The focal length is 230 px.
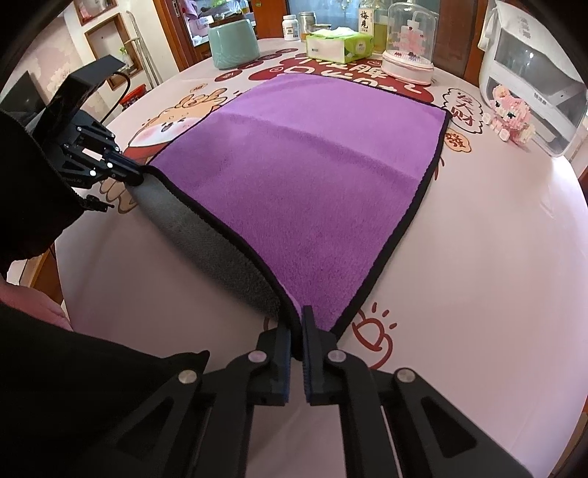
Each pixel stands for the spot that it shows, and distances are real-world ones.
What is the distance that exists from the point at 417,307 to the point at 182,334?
0.167 metres

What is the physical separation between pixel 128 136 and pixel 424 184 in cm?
48.1

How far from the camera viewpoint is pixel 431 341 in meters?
0.122

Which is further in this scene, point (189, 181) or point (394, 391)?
point (189, 181)

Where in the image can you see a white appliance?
[533, 74]

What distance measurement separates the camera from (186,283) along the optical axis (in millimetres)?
158

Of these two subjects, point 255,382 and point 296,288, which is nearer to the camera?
point 255,382

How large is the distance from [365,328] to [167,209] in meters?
0.200

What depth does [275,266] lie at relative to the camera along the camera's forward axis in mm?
152

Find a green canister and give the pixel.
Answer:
[233,42]

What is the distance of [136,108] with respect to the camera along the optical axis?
0.378m

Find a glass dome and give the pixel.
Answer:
(412, 44)

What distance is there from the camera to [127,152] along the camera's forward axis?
0.881 feet

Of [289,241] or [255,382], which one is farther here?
[289,241]

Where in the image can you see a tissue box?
(338, 44)

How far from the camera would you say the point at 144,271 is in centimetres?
16.7

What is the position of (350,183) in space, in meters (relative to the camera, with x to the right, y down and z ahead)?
(0.046, -0.058, 0.177)

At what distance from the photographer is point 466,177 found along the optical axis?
177 millimetres

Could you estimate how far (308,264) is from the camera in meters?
0.150

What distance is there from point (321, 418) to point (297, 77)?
1.408ft

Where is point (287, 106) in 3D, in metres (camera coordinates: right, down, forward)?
(-0.010, -0.185, 0.241)
